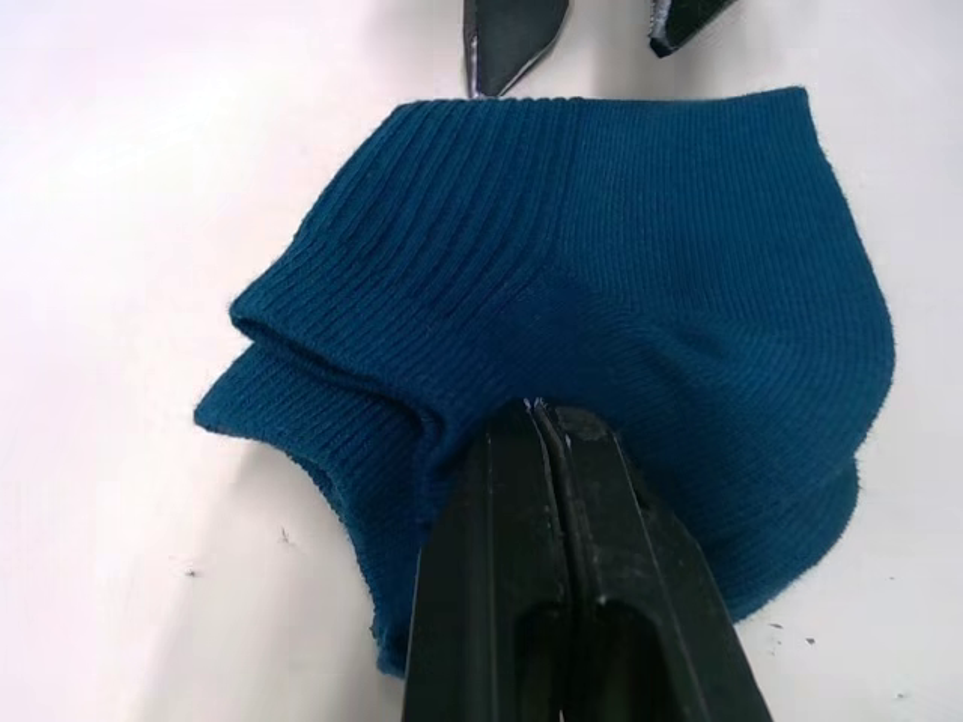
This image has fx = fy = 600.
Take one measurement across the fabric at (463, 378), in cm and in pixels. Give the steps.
True size ≈ 10.9 cm
Edges: (197, 422), (886, 309)
Apparent size = √((886 - 197)² + (422 - 309)²) = 698 px
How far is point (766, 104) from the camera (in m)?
0.12
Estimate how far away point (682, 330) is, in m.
0.10
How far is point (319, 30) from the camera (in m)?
0.18
